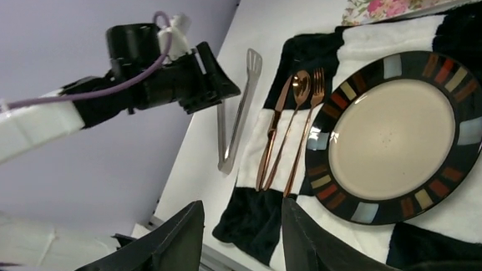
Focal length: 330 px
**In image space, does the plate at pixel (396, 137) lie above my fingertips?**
Yes.

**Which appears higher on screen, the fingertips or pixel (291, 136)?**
Pixel (291, 136).

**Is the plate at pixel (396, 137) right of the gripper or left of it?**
Right.

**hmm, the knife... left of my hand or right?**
Right.

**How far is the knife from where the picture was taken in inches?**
22.2 inches.

